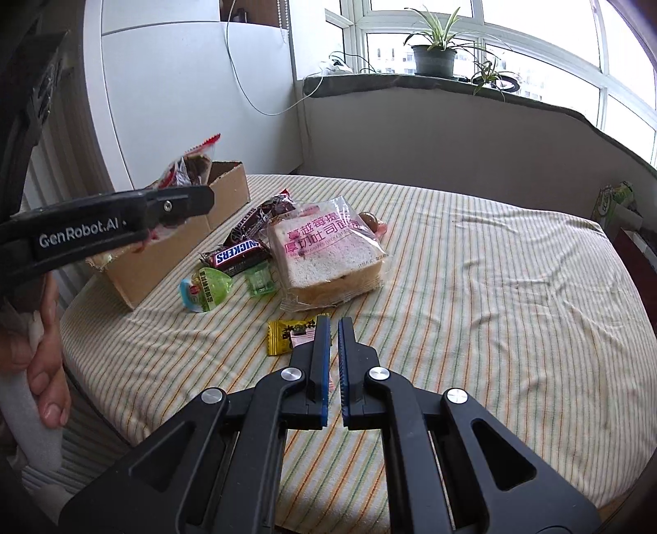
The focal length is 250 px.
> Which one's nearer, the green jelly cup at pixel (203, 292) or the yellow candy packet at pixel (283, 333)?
The yellow candy packet.
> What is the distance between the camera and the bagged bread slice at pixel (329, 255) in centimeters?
20.3 cm.
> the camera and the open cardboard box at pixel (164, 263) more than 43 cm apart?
No.
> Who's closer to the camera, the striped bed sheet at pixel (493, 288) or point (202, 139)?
The striped bed sheet at pixel (493, 288).
